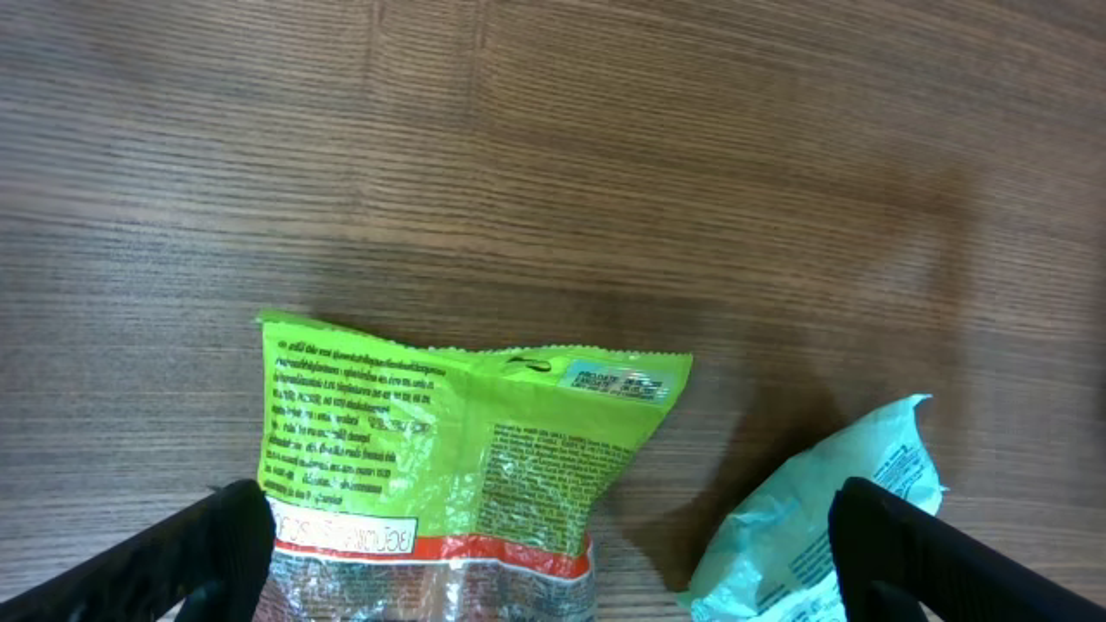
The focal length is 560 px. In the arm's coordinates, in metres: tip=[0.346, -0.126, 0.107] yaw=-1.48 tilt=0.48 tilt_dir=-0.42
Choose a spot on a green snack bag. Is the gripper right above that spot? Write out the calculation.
Green snack bag: at (446, 451)
Going straight down, the gripper lands at: (482, 404)
Offset right in the image ~ -0.012 m
Offset up in the image ~ -0.015 m
Image right, in the arm's axes = (cos(yaw), sin(yaw)) = (cos(-1.48), sin(-1.48)) = (0.091, -0.996)
Image up, in the arm's axes = (-sin(yaw), cos(yaw)) = (0.996, 0.091)
Move = offset right * image right + offset up * image up = -0.012 * (0.091, -0.996) + (-0.015) * (0.996, 0.091) = (-0.016, 0.011) m
Target = tip + move = (0.346, -0.126) + (-0.016, 0.011) = (0.330, -0.115) m
Distance to move = sqrt((-0.016)**2 + 0.011**2) = 0.019 m
Lined up (within 0.02 m)? 0.019 < 0.02, so yes
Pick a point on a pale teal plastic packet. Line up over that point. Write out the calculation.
Pale teal plastic packet: at (766, 577)
Going straight down, the gripper lands at: (482, 404)
Offset right in the image ~ 0.108 m
Offset up in the image ~ -0.072 m
Image right, in the arm's axes = (cos(yaw), sin(yaw)) = (cos(-1.48), sin(-1.48)) = (0.091, -0.996)
Image up, in the arm's axes = (-sin(yaw), cos(yaw)) = (0.996, 0.091)
Move = offset right * image right + offset up * image up = 0.108 * (0.091, -0.996) + (-0.072) * (0.996, 0.091) = (-0.062, -0.114) m
Target = tip + move = (0.346, -0.126) + (-0.062, -0.114) = (0.284, -0.240) m
Distance to move = sqrt((-0.062)**2 + (-0.114)**2) = 0.130 m
Lined up before moving (within 0.02 m)? 0.130 >= 0.02, so no
